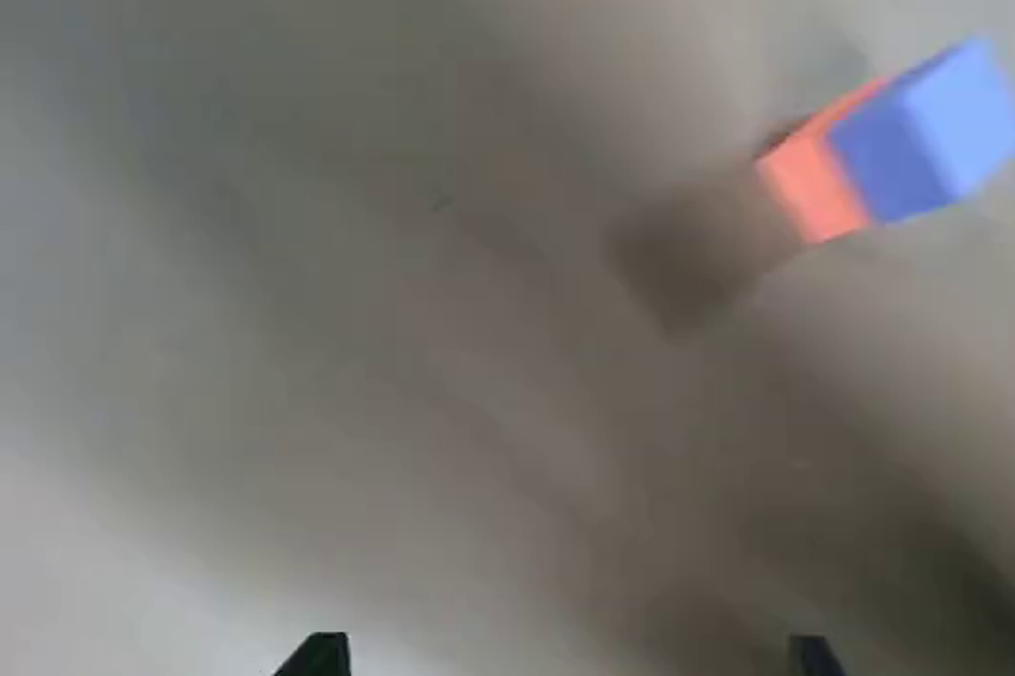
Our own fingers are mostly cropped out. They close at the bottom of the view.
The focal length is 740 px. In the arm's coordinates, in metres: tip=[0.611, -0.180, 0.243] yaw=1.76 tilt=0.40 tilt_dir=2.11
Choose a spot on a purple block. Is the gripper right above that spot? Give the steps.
Purple block: pixel (930, 138)
Going straight down, the gripper lands at: (432, 506)
Offset right in the picture: about 0.214 m
Offset up in the picture: about 0.179 m
Picture right, in the arm's axes = (cos(yaw), sin(yaw)) = (cos(1.76), sin(1.76)) = (-0.188, 0.982)
Picture up, in the arm's axes = (-sin(yaw), cos(yaw)) = (-0.982, -0.188)
Move = offset right * picture right + offset up * picture up = 0.214 * (-0.188, 0.982) + 0.179 * (-0.982, -0.188) = (-0.216, 0.176) m
Goal = tip + move = (0.611, -0.180) + (-0.216, 0.176) = (0.395, -0.004) m
Length of the move = sqrt((-0.216)^2 + 0.176^2) = 0.279 m
Lined up (within 0.02 m)? 0.279 >= 0.02, so no
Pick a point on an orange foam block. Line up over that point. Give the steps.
Orange foam block: pixel (804, 174)
Going straight down, the gripper lands at: (432, 506)
Offset right in the picture: about 0.207 m
Offset up in the picture: about 0.187 m
Picture right, in the arm's axes = (cos(yaw), sin(yaw)) = (cos(1.76), sin(1.76)) = (-0.188, 0.982)
Picture up, in the arm's axes = (-sin(yaw), cos(yaw)) = (-0.982, -0.188)
Move = offset right * picture right + offset up * picture up = 0.207 * (-0.188, 0.982) + 0.187 * (-0.982, -0.188) = (-0.223, 0.168) m
Goal = tip + move = (0.611, -0.180) + (-0.223, 0.168) = (0.388, -0.012) m
Length of the move = sqrt((-0.223)^2 + 0.168^2) = 0.279 m
Lined up to begin with (within 0.02 m)? 0.279 >= 0.02, so no
